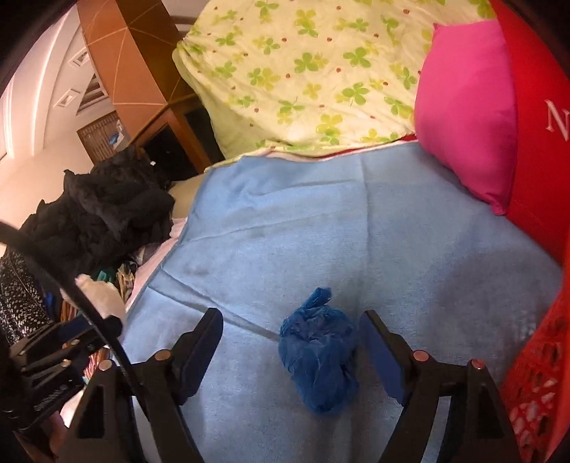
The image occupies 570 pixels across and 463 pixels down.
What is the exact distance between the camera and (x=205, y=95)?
0.762 m

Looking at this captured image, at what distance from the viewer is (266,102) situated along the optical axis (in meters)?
0.684

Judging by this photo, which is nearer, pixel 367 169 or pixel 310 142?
pixel 367 169

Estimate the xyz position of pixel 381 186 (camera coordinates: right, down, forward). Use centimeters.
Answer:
(16.5, -11.7, 35.7)

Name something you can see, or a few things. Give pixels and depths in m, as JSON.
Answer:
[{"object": "blue plastic wad", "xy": [319, 360], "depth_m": 0.133}]

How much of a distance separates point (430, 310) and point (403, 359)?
0.143m

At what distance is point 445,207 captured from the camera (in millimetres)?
258

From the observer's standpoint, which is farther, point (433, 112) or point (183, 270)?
point (183, 270)

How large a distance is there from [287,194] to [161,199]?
19.06 inches

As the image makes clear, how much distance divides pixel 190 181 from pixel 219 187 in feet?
1.126

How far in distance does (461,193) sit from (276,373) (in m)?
0.371

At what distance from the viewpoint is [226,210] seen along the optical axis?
570 millimetres

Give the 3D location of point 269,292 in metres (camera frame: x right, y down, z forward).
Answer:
(-0.026, 0.056, 0.290)

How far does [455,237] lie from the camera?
0.216m

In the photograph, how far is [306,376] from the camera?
0.131m

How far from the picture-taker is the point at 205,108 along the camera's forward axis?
857 millimetres

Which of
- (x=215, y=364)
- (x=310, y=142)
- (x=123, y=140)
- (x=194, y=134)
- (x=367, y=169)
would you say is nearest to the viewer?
(x=215, y=364)

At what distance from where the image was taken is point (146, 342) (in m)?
0.314
